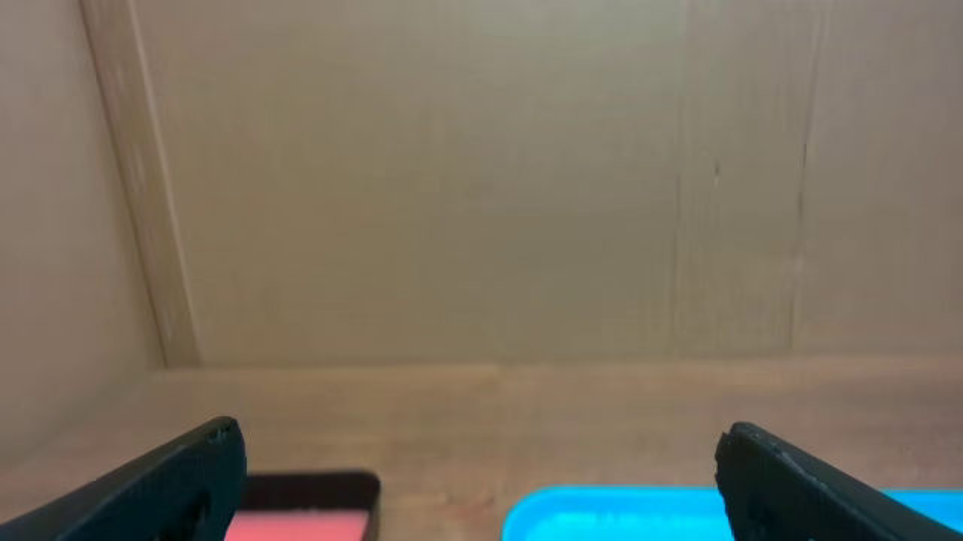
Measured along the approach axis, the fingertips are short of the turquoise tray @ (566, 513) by 188 mm.
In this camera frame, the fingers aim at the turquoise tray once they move down.
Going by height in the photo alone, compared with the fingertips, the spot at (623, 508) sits lower.
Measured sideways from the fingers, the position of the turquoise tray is 65 mm right.
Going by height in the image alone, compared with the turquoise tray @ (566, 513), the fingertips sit higher.
